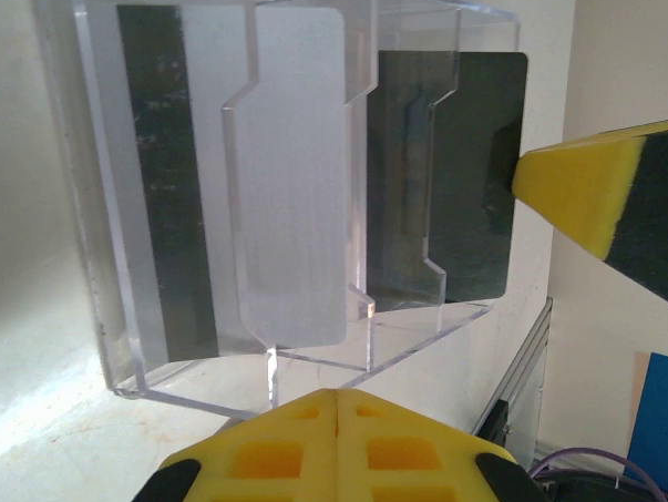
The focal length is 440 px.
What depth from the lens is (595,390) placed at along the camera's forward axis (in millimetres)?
627

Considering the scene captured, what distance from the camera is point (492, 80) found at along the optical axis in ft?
0.439

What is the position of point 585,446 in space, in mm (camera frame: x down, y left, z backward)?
(302, -389, -672)

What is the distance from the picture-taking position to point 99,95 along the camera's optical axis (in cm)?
10.3

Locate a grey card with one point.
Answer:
(296, 150)

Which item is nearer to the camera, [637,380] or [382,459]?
[382,459]

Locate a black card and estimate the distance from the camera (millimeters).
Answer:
(470, 172), 141 millimeters

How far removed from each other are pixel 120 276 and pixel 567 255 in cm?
58.3

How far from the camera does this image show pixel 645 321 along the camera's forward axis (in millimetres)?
551

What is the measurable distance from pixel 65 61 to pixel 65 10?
0.011 metres

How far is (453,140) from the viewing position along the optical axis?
5.32 inches

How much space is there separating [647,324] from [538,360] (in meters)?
0.138

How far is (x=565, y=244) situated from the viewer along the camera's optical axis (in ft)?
1.856

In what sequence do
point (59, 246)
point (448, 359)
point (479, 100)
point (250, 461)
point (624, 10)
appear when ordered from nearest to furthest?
point (250, 461)
point (59, 246)
point (479, 100)
point (448, 359)
point (624, 10)

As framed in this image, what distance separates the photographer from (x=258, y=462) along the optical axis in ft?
0.234

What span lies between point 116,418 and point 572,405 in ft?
2.318

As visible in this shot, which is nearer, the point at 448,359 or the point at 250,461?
the point at 250,461

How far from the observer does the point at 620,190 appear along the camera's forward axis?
0.121 meters

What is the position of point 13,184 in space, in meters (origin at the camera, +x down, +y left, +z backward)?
(-0.014, 0.069, -0.093)
